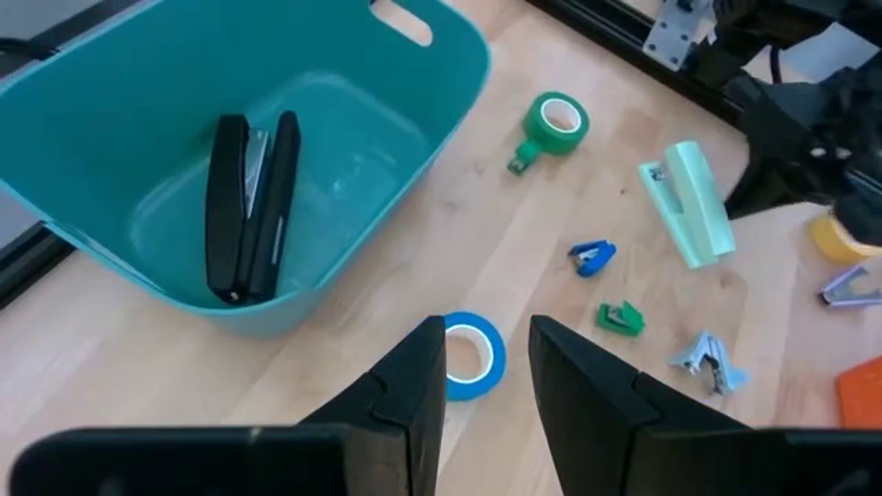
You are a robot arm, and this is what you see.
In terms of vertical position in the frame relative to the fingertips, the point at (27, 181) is further up.
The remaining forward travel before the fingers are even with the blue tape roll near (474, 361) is 7 inches.
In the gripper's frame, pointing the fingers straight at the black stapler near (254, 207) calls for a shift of 6 inches left and 1 inch down.
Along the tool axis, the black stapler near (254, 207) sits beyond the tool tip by 9 inches.
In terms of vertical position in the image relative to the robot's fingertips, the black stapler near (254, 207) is further up.
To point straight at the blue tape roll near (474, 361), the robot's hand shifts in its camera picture down.
